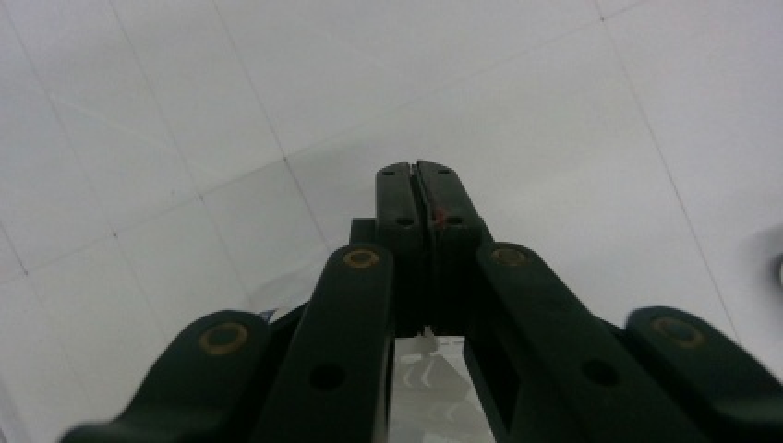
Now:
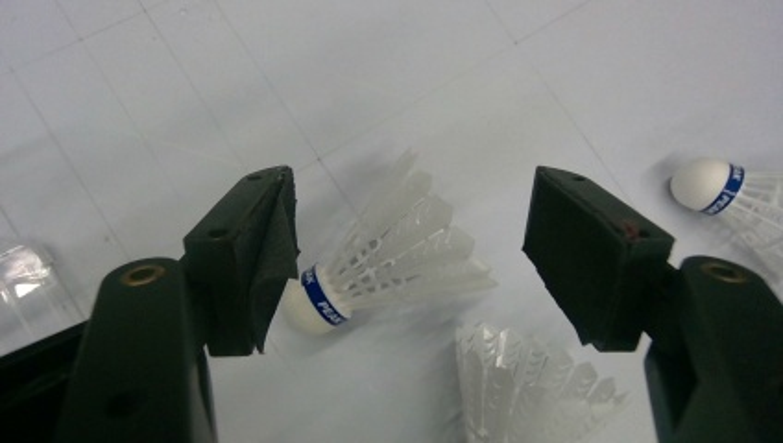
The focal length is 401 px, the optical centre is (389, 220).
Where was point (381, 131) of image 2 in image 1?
[379, 130]
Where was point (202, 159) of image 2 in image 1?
[129, 138]
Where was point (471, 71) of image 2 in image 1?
[527, 55]
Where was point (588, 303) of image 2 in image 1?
on the gripper
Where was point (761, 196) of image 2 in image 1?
out of view
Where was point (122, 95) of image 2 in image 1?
[27, 29]
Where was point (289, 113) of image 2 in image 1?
[254, 86]
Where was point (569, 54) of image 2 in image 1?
[681, 47]
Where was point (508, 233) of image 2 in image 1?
hidden
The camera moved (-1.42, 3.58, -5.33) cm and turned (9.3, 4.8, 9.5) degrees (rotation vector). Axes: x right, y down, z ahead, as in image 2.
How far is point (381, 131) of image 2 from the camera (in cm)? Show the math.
In image 1: (379, 130)
Lens distortion: small
With the camera's turn undone = (379, 130) rotated by (-9.3, -4.8, -9.5) degrees = (337, 201)
Shift in y = 201 − 131 = 70 px
Pixels from centre = 201 − 220 = -19 px
Depth = (focal length × move down − pixels from centre × move ahead) / shift = (401 × 3.58 − (-19) × (-5.33)) / 70 = (1435.58 − 101.27) / 70 = 1334.31 / 70 = 19.1 cm
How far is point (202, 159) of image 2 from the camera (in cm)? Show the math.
In image 1: (129, 138)
Lens distortion: small
With the camera's turn undone = (129, 138) rotated by (-9.3, -4.8, -9.5) degrees = (77, 250)
Shift in x = 77 − 202 = -125 px
Pixels from centre = 77 − 389 = -312 px
Depth = (focal length × move right − pixels from centre × move ahead) / shift = (401 × (-1.42) − (-312) × (-5.33)) / (-125) = (-569.42 − 1662.96) / (-125) = -2232.38 / (-125) = 17.9 cm
